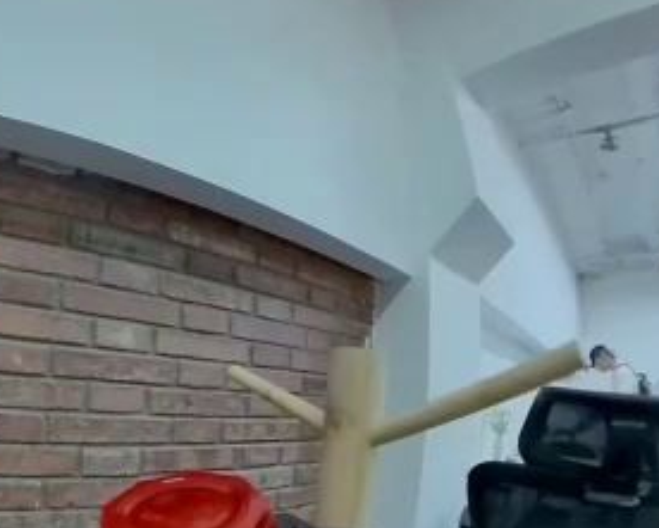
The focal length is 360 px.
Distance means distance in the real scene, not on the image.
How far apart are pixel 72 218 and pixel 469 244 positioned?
111.4 centimetres

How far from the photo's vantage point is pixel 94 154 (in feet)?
1.651

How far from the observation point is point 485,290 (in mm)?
1616

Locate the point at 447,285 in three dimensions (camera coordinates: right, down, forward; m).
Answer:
(0.370, 0.059, 1.185)

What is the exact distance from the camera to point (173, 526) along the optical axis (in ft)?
0.258

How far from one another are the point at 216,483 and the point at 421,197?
1169 millimetres

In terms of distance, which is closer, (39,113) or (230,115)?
(39,113)

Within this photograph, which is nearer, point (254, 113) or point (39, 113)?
point (39, 113)

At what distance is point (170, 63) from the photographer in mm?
624

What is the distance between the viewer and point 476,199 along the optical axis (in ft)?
3.540

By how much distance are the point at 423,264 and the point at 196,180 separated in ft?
2.381

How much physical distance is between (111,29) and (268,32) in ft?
1.416

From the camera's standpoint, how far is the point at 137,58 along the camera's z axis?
1.873ft

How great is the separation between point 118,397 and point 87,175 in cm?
42.9

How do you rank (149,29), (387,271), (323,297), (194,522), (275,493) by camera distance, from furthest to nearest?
(387,271) > (323,297) > (275,493) > (149,29) > (194,522)

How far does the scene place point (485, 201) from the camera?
3.692 feet

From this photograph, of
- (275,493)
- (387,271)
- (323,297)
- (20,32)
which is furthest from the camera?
(387,271)

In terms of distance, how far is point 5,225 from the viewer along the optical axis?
1.458ft

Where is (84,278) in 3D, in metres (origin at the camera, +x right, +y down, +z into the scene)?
(-0.419, 0.009, 0.533)

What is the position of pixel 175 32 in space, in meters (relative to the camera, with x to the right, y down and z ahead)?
(-0.268, -0.484, 0.652)

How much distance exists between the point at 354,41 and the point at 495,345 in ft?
5.708

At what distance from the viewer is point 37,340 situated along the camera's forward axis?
443 mm

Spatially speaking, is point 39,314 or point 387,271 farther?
point 387,271
